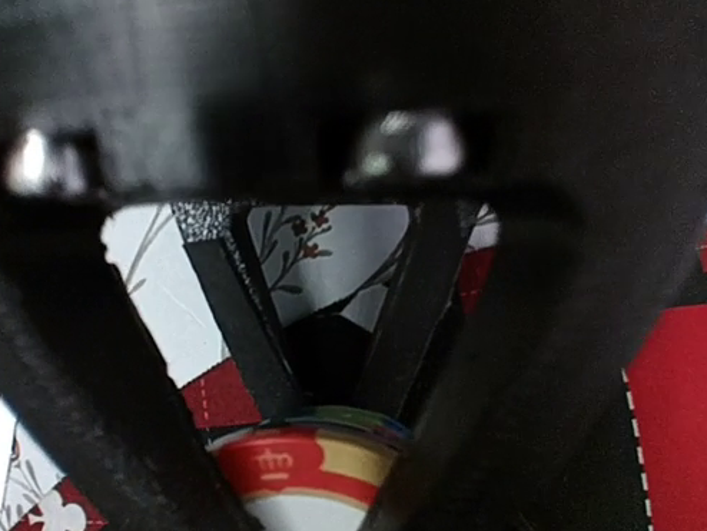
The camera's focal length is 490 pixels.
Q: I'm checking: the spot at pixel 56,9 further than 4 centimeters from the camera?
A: Nope.
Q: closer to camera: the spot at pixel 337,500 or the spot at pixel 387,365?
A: spot at pixel 337,500
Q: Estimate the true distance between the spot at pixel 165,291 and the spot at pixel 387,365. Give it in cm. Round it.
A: 6
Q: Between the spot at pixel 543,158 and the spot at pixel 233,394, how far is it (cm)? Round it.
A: 10
